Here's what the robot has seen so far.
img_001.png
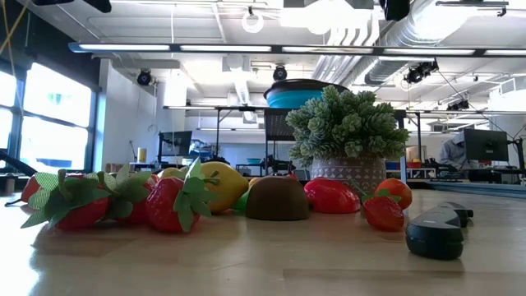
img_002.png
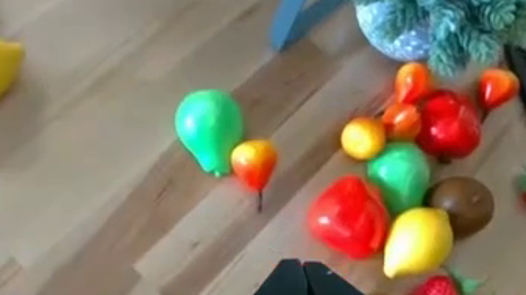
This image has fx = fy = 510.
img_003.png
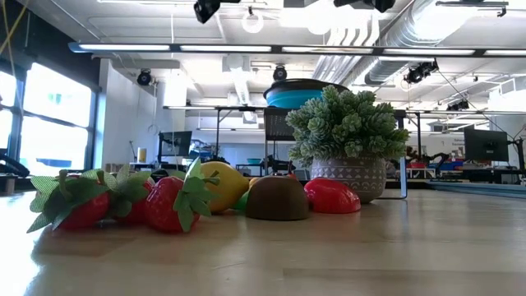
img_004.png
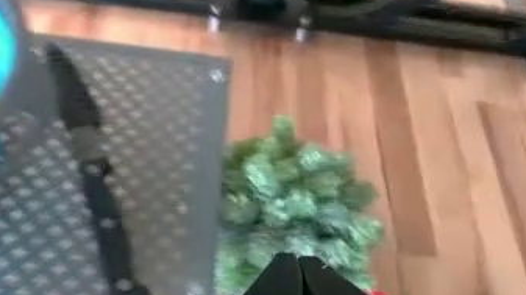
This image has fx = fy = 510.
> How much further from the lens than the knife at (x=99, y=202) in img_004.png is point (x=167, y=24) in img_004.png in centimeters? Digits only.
32.4
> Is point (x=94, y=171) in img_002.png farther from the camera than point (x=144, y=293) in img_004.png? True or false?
True.
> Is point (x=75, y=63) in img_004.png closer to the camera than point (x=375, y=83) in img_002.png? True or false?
True.
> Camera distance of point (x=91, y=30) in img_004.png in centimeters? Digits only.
58.9
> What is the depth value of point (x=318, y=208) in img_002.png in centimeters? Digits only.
36.2
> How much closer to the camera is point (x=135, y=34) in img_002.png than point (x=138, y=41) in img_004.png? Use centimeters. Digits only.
20.3
